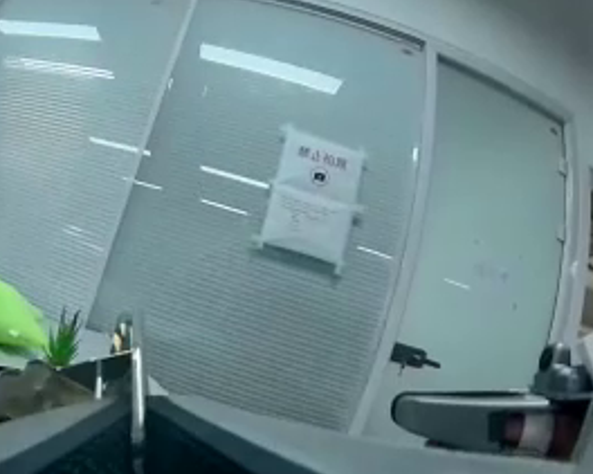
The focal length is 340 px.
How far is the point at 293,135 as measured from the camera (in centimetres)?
129.7

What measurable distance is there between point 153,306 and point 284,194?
2.022ft

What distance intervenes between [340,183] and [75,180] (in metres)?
0.998

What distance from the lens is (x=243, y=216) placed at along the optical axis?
122.0 cm

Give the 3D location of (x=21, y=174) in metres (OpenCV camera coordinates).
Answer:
(-1.035, -0.256, 0.997)

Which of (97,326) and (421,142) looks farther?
(421,142)

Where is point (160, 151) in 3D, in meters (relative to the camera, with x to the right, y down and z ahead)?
(-0.481, -0.323, 1.167)

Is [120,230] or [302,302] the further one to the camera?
[302,302]

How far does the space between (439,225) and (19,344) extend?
146.1 centimetres

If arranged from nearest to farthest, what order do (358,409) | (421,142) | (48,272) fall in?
1. (48,272)
2. (358,409)
3. (421,142)

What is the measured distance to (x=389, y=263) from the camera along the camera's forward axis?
1346mm

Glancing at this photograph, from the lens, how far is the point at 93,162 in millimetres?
1089

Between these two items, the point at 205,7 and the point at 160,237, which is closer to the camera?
the point at 160,237

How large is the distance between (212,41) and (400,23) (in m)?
0.853

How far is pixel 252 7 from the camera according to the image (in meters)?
1.346

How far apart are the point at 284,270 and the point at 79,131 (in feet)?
3.112

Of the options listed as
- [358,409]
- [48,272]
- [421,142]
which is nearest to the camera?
[48,272]

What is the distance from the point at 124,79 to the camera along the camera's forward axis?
1.161 meters

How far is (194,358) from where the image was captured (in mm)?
1121

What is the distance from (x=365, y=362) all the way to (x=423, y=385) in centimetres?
26.5

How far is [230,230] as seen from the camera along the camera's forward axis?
3.944ft

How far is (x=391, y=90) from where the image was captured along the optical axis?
1445mm

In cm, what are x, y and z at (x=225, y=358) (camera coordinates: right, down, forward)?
(-22.3, 42.6, 115.1)
